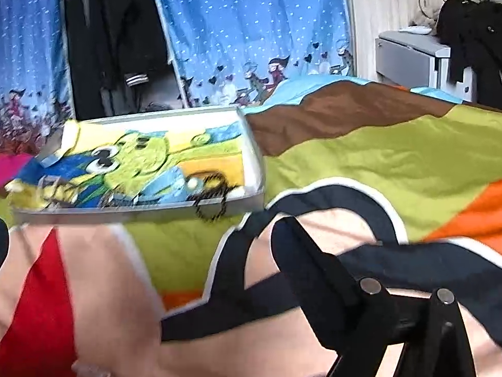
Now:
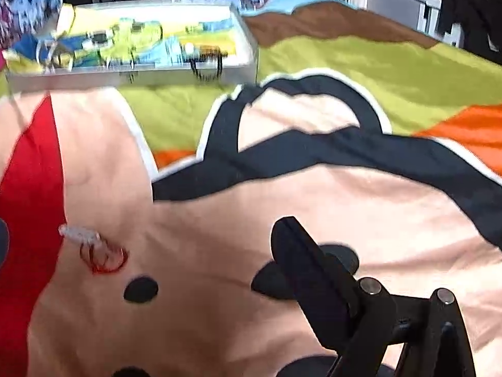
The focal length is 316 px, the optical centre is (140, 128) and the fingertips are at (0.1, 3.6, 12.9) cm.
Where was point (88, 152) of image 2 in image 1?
[97, 290]
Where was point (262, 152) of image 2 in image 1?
[270, 288]
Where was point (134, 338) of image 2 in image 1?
out of view
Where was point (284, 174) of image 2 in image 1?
[292, 309]
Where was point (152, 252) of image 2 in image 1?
out of view
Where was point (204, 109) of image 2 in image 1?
[210, 245]
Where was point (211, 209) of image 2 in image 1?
[218, 348]
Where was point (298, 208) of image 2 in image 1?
[306, 342]
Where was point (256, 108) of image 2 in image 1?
[264, 238]
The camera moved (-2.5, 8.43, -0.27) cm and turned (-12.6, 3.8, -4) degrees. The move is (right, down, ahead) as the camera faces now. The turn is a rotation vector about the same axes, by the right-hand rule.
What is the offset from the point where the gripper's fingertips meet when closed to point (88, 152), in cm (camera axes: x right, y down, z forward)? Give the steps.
Match in image 1: (97, 290)
Lens distortion: too large to triangulate
Depth ~ 38.0 cm
Right of the camera = (x - centre x) * depth / focal length = (88 - 140) * 38.0 / 316 = -6.3 cm
Down from the camera = (y - centre y) * depth / focal length = (152 - 128) * 38.0 / 316 = 2.9 cm
Offset = (right, down, depth) - fingertips = (-6.3, 2.9, 38.0) - (0.1, 3.6, 12.9) = (-6.4, -0.7, 25.1) cm
Would the fingertips close on that exact spot? no
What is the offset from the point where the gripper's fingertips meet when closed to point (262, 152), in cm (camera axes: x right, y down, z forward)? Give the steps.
Match in image 1: (270, 288)
Lens distortion: too large to triangulate
Depth ~ 32.0 cm
Right of the camera ~ 13.2 cm
Down from the camera ~ 2.6 cm
Offset = (right, down, depth) - fingertips = (13.2, 2.6, 32.0) - (0.1, 3.6, 12.9) = (13.1, -1.0, 19.1) cm
Would the fingertips close on that exact spot? no
